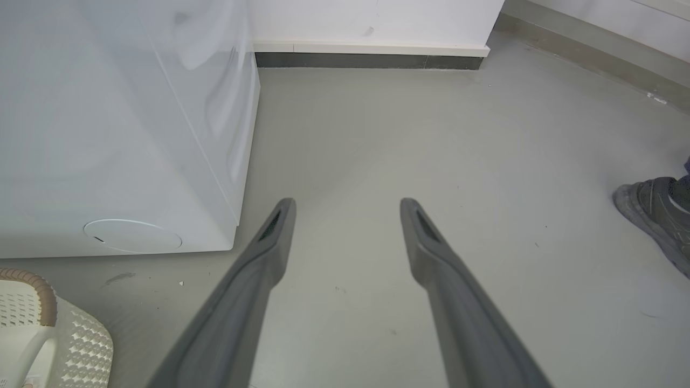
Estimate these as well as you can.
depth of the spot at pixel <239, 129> The camera is 48.1 cm from the spot at pixel <239, 129>.
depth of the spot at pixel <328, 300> The camera is 40.5 cm from the spot at pixel <328, 300>.
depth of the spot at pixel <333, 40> The camera is 75.2 cm from the spot at pixel <333, 40>.
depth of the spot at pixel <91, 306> The camera is 37.0 cm from the spot at pixel <91, 306>.
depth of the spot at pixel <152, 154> The camera is 23.5 cm from the spot at pixel <152, 154>.
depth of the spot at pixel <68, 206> The camera is 28.0 cm from the spot at pixel <68, 206>.
